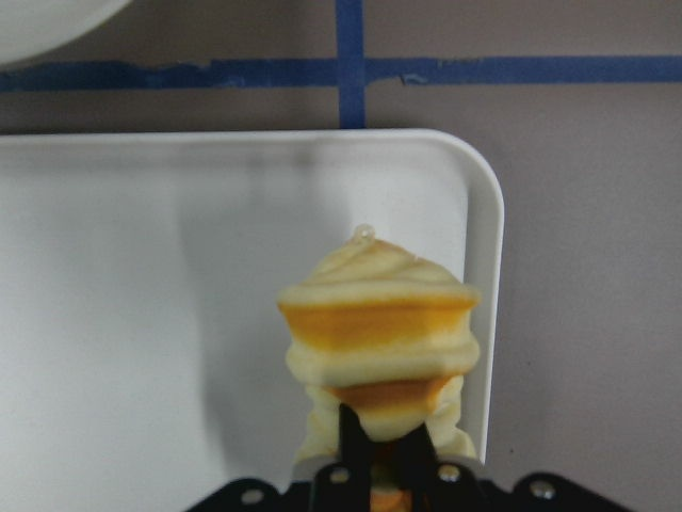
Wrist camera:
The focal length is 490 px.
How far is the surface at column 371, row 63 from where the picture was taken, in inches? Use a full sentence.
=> In this image, the depth of the surface at column 371, row 63 is roughly 7.2 inches.
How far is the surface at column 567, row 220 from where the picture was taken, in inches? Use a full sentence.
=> In this image, the depth of the surface at column 567, row 220 is roughly 8.0 inches.
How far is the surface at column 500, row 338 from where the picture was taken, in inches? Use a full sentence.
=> In this image, the depth of the surface at column 500, row 338 is roughly 8.5 inches.
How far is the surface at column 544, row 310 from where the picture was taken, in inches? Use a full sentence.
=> In this image, the depth of the surface at column 544, row 310 is roughly 8.4 inches.
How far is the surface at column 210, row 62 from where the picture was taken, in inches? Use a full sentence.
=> In this image, the depth of the surface at column 210, row 62 is roughly 7.1 inches.
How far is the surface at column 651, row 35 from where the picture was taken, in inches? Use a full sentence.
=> In this image, the depth of the surface at column 651, row 35 is roughly 7.2 inches.
